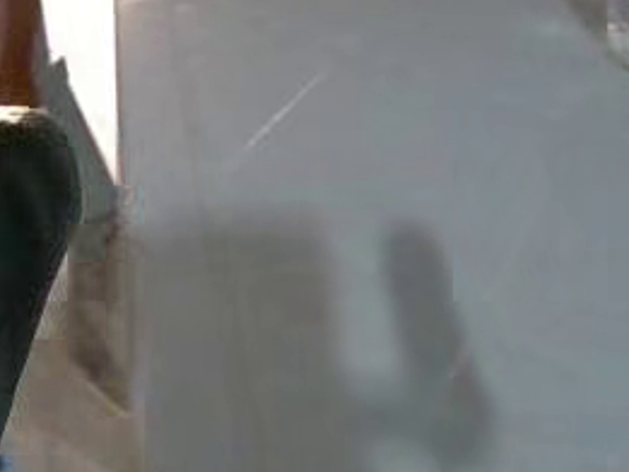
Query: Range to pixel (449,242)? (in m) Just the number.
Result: 0.314
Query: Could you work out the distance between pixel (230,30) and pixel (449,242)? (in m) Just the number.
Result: 0.177
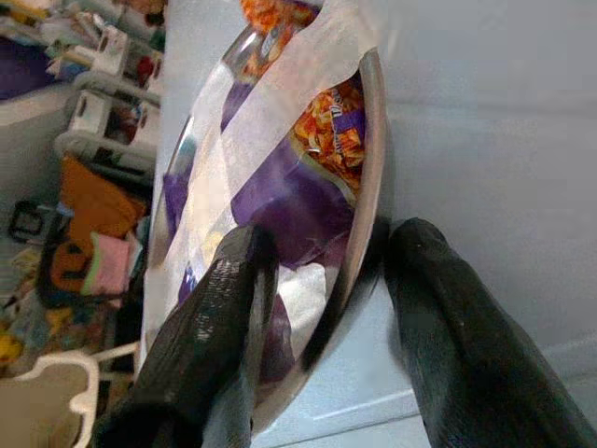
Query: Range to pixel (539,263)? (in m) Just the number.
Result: 0.082
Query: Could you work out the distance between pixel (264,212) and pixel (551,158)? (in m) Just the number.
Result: 0.079
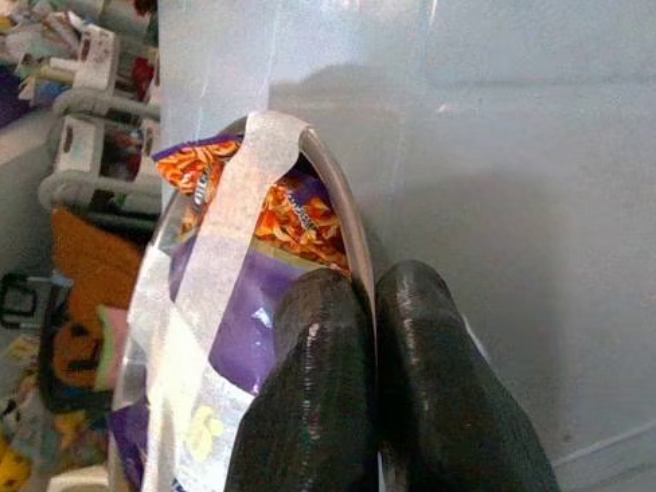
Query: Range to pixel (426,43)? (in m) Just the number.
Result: 0.134
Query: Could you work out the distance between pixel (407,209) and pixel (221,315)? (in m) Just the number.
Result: 0.053
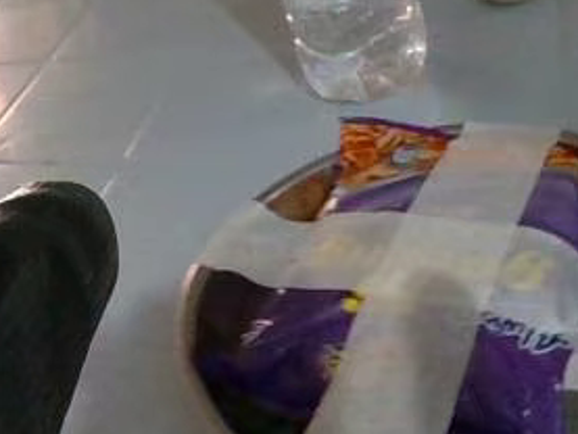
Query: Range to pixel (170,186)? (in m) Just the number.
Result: 0.394
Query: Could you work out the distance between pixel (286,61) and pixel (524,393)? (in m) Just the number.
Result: 0.281
